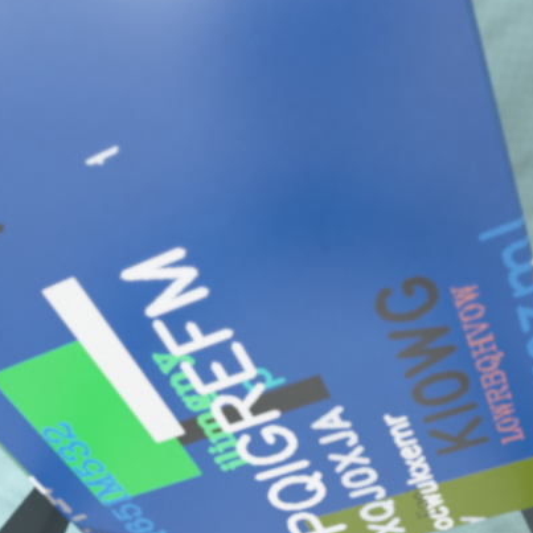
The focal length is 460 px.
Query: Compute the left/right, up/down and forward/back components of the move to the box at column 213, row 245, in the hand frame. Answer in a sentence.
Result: Travel 0.01 m left, 0.05 m up and 0.01 m back.
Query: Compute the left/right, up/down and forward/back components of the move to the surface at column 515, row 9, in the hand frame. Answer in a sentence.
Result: Travel 0.03 m right, 0.07 m up and 0.02 m forward.
